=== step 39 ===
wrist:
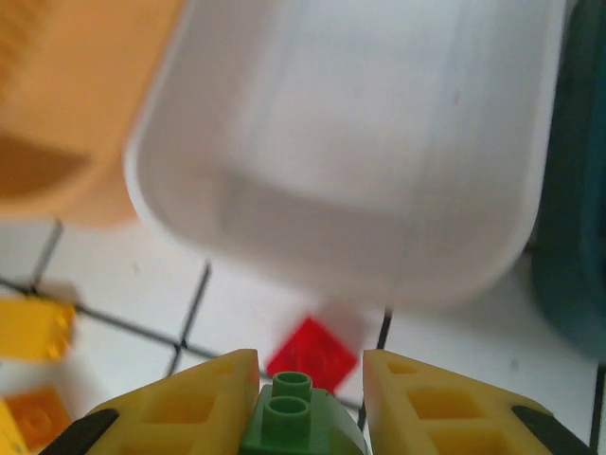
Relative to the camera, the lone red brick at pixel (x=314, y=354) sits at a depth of 16.7 cm.
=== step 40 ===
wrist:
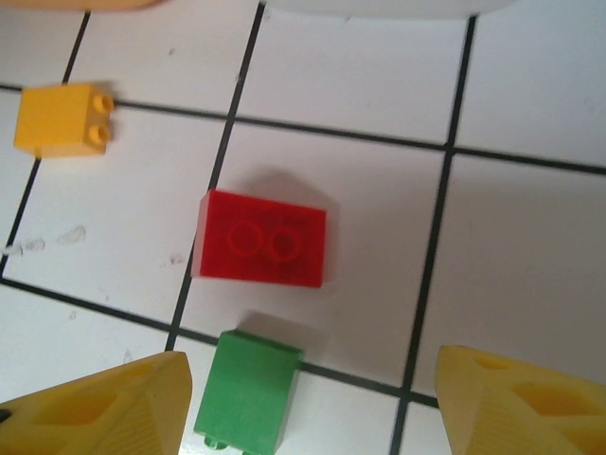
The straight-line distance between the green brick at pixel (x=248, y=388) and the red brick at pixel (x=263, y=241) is 5.5 cm.
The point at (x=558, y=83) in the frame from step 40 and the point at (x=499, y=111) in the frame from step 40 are 2.6 cm apart.
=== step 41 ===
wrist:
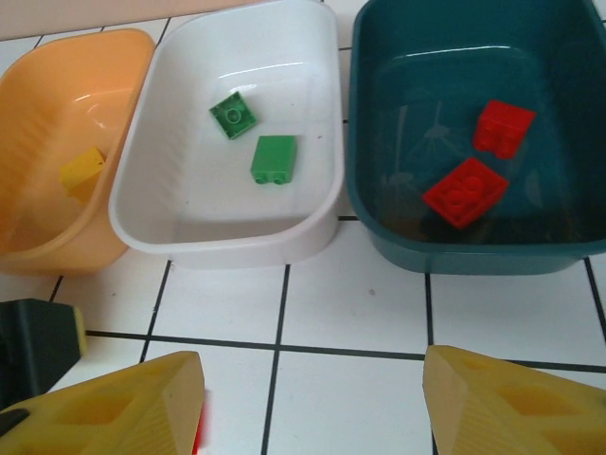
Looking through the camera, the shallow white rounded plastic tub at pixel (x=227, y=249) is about 22.3 cm away.
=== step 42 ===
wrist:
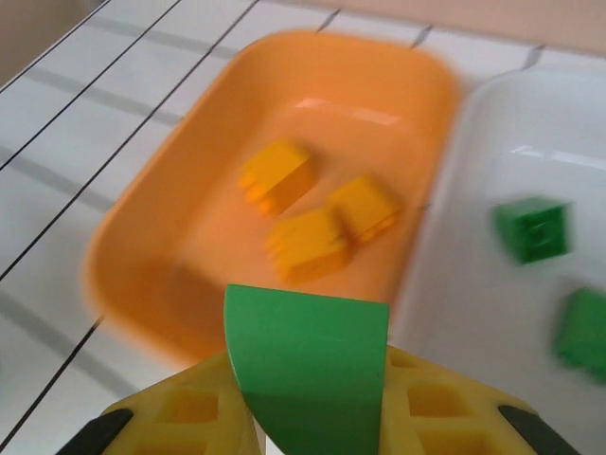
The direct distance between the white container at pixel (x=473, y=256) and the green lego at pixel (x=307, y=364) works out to 20.2 cm.
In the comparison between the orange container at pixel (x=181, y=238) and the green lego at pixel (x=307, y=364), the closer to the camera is the green lego.
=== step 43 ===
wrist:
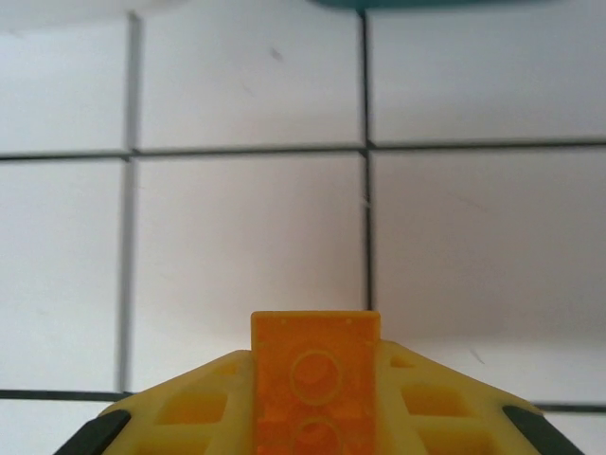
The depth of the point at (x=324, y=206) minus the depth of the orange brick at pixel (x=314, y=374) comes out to 6.9 cm.
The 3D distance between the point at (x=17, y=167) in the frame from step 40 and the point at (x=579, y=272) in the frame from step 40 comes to 26.4 cm.
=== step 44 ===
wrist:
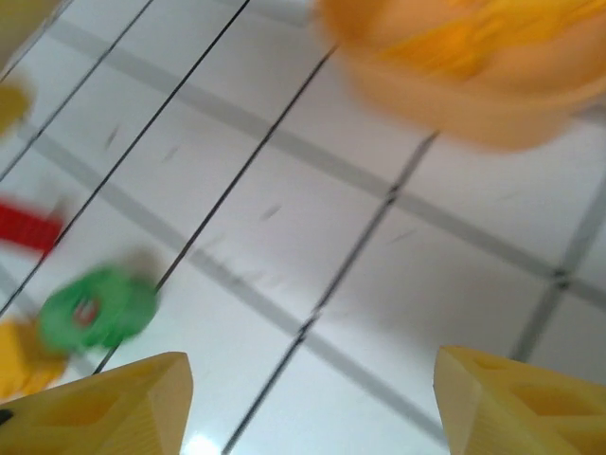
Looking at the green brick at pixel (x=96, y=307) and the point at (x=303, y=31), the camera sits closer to the green brick at pixel (x=96, y=307).
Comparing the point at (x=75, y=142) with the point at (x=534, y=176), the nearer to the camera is the point at (x=534, y=176).
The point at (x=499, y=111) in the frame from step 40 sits 15.4 cm from the camera.
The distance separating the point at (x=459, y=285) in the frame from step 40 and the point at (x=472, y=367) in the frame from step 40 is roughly 7.5 cm.
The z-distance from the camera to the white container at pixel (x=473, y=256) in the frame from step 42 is 23.8 cm.
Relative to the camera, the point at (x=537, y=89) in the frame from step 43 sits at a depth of 14.8 cm.
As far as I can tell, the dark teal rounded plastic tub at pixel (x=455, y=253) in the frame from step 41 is 19.3 cm from the camera.
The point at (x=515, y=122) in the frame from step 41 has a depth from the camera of 26.4 cm.
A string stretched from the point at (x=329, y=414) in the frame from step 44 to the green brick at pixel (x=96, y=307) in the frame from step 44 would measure 15.0 cm.
